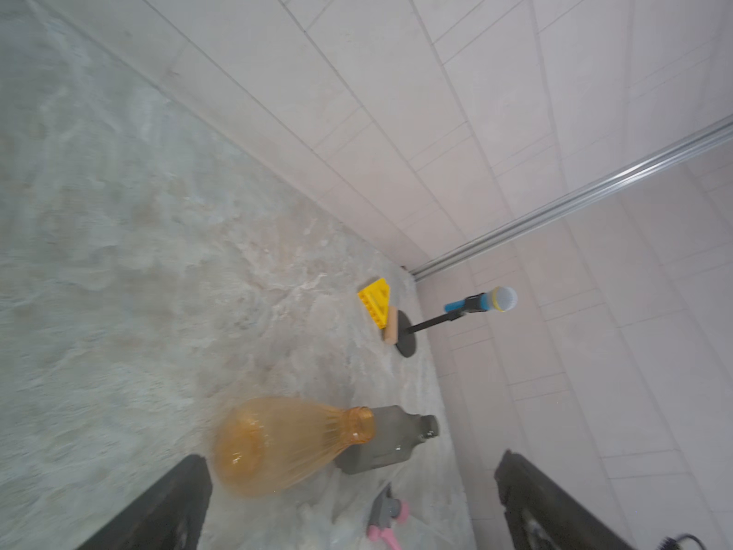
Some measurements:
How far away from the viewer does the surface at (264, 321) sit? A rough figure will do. About 42 centimeters
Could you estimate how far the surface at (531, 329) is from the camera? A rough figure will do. About 81 centimeters
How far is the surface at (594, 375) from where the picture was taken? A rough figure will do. About 71 centimeters
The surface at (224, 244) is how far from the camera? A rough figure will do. About 41 centimeters
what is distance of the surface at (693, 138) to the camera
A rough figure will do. About 70 centimeters
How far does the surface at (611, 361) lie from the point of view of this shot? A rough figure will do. About 70 centimeters
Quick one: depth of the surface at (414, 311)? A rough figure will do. About 88 centimeters
